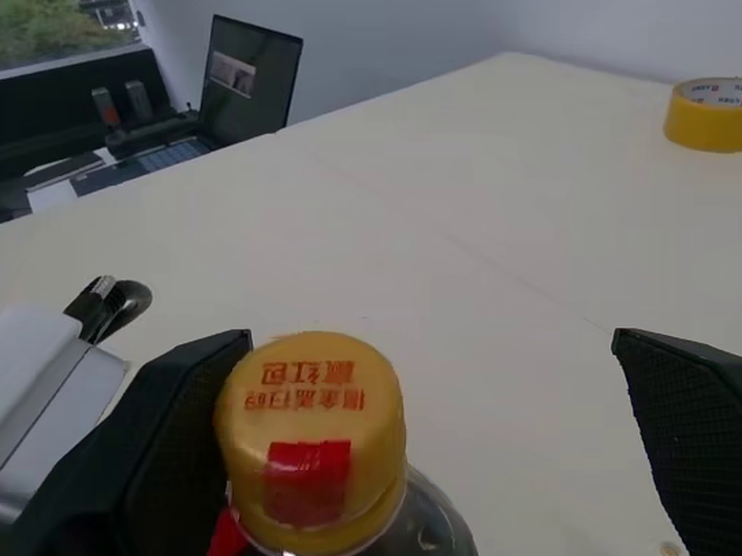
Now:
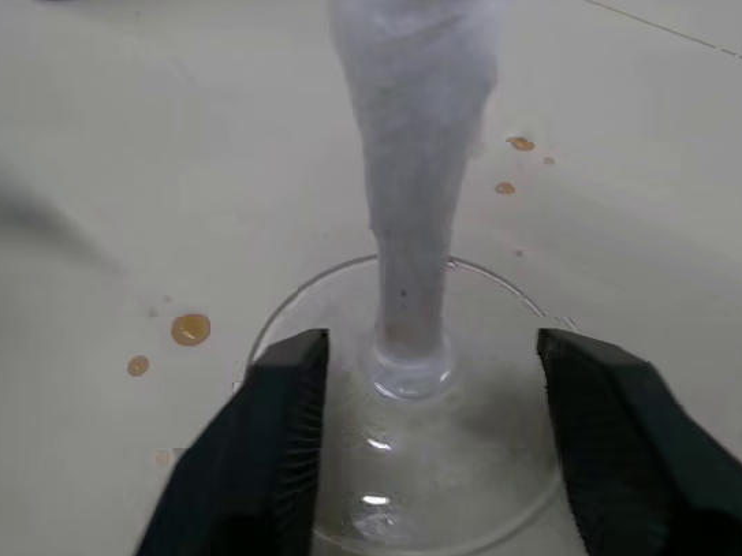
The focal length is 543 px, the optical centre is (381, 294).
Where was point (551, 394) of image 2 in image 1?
on the gripper
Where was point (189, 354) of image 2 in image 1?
out of view
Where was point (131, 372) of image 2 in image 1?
out of view
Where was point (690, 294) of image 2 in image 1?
out of view
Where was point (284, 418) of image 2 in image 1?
on the gripper
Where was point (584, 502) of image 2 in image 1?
on the gripper
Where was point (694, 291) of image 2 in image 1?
out of view
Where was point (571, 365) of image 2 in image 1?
on the gripper
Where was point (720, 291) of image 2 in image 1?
out of view
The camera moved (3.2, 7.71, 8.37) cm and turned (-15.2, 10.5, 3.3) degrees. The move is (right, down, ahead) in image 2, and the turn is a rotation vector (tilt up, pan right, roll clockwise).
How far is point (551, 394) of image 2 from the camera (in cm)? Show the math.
Same point in image 1: it moves with the camera, so can't triangulate
Estimated depth ≈ 9.9 cm
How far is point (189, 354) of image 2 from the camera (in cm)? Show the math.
Same point in image 1: out of view, so can't triangulate
Estimated depth ≈ 11.9 cm
